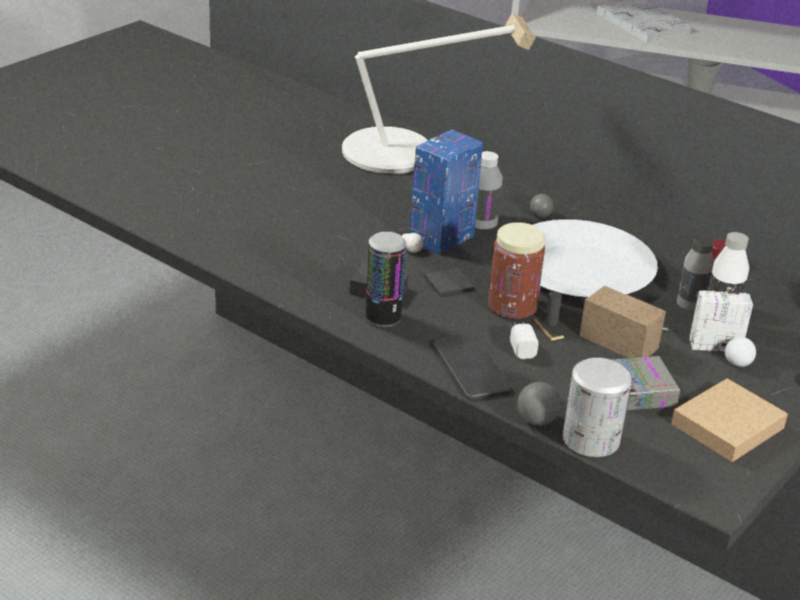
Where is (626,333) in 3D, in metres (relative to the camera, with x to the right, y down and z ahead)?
(0.321, 0.048, 1.919)

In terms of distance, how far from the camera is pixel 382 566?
9.132ft

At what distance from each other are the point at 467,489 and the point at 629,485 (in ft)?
4.33

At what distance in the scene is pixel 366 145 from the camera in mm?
2422

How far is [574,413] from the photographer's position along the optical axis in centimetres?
172.0

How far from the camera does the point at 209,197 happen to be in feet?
7.43

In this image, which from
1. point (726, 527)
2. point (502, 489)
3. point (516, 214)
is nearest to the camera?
point (726, 527)

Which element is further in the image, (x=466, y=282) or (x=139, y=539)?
(x=139, y=539)

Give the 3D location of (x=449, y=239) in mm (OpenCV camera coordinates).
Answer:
(79, -96, 2151)

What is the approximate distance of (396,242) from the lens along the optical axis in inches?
75.14

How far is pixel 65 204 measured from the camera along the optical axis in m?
2.24

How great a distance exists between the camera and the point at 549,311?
78.11 inches

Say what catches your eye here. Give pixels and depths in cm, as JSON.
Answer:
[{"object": "box", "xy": [719, 319], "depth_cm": 193.4}]

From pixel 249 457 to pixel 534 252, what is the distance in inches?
51.16

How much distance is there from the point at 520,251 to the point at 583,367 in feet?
0.90

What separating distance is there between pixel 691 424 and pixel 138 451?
5.272ft

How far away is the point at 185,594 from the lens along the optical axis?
8.812ft

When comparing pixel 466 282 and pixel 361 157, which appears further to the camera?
pixel 361 157
